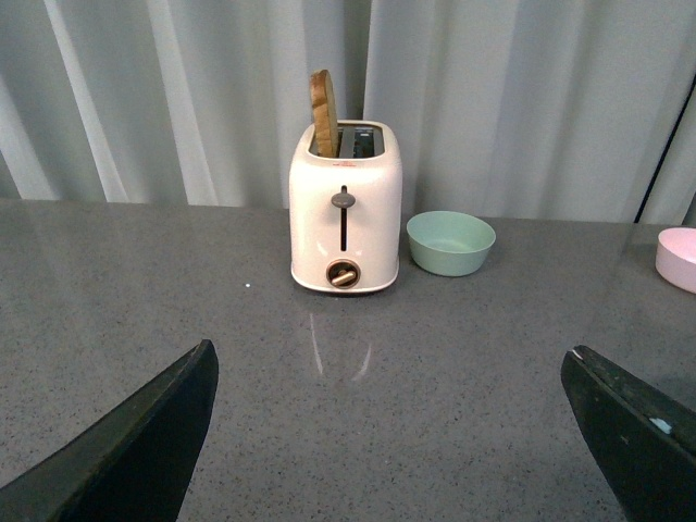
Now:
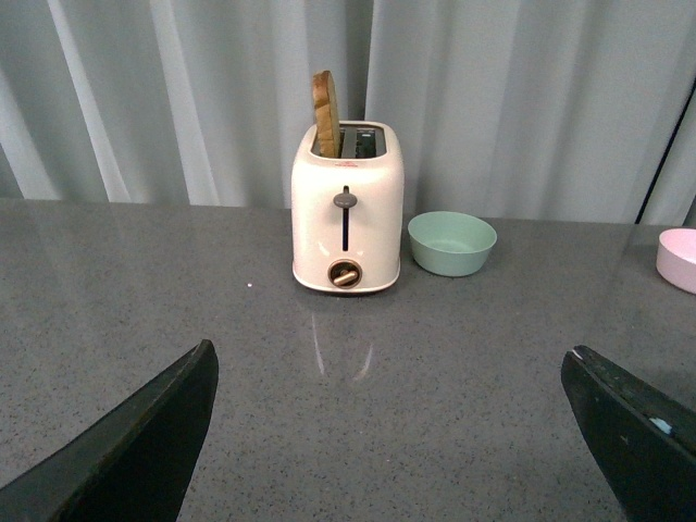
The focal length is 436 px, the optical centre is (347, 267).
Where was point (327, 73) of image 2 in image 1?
[325, 72]
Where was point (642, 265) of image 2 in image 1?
[641, 265]
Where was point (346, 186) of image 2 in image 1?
[344, 186]
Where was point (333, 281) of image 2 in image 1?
[331, 281]
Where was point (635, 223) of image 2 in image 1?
[634, 222]
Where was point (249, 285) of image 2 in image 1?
[247, 285]
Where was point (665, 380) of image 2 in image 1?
[664, 379]
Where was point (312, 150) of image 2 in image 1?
[310, 150]
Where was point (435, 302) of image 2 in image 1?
[434, 302]
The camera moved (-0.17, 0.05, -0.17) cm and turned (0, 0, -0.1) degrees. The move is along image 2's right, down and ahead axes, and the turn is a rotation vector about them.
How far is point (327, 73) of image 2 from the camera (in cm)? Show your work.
Same point in image 1: (325, 72)
Lens distortion: small
With the camera's turn undone = (325, 72) rotated by (0, 0, 0.1) degrees = (325, 72)
Disparity in x = 325 - 327 = -2 px, too small to triangulate
Estimated depth ~ 49.9 cm
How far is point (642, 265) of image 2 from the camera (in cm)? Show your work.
Same point in image 1: (641, 265)
Lens distortion: small
With the camera's turn undone = (641, 265) rotated by (0, 0, 0.1) degrees = (641, 266)
Disparity in x = 641 - 642 = -1 px, too small to triangulate
Estimated depth ~ 61.8 cm
